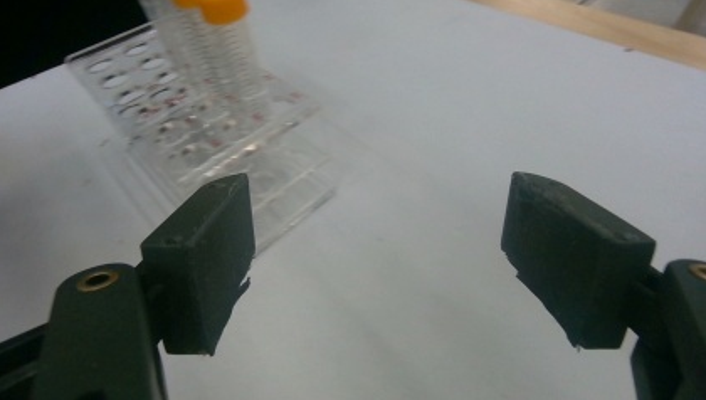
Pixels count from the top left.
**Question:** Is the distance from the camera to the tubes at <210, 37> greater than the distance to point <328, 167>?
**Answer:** nope

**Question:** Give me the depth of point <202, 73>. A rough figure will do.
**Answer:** I'd say 8 in.

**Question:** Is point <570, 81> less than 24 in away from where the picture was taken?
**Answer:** yep

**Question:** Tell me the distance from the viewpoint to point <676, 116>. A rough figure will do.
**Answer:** Roughly 10 in.

